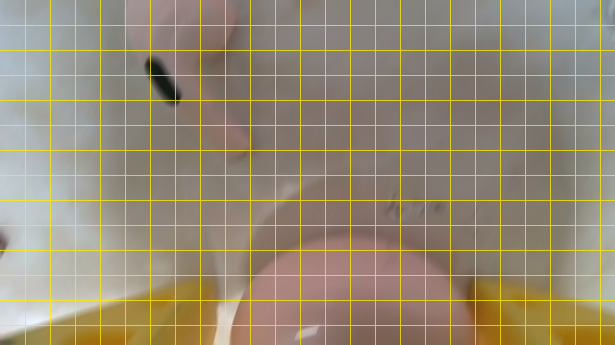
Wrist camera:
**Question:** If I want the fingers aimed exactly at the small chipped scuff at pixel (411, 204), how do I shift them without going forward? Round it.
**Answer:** right by 1 inch, up by 1 inch

